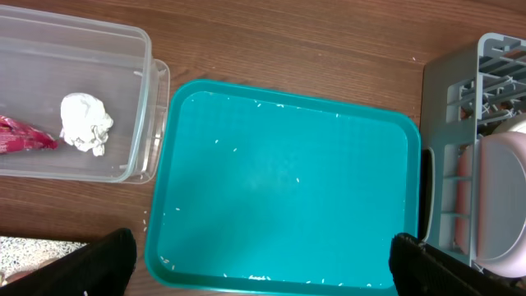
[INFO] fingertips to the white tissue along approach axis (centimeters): 26.0
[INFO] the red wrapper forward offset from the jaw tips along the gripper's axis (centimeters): 24.4
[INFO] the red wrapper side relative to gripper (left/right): left
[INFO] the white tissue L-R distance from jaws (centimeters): left: 23.4
